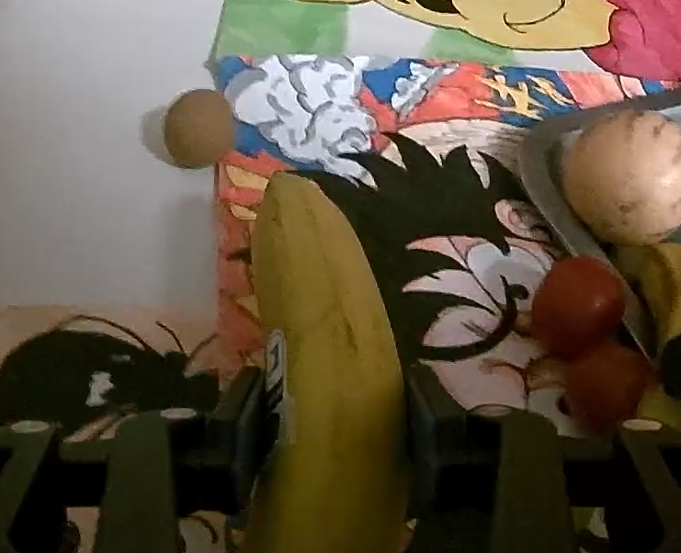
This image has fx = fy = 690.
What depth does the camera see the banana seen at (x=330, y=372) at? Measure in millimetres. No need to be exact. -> Roughly 136 millimeters.
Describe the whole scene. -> A banana with a sticker sits between the dark jaws of a gripper, over cartoon artwork that includes a character with spiky black hair. A small brown ball-like object is on the left, and two round red items are on the right. At the right edge, a gray container holds a round tan item and something yellow.
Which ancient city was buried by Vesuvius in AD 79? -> Pompeii
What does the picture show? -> A robot gripper's dark jaws are around a yellow banana, above colorful cartoon drawings with other round objects nearby.
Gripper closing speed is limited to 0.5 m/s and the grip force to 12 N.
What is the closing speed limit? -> 0.5 m/s
